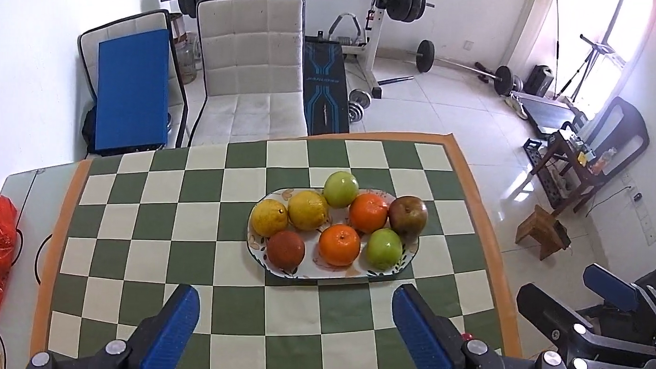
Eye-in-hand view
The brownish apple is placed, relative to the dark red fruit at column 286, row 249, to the right in this shot.
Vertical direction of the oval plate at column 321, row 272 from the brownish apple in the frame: down
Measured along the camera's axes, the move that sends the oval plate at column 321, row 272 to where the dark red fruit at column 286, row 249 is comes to 2.0 inches left, 1.5 inches up and 1.0 inches back.
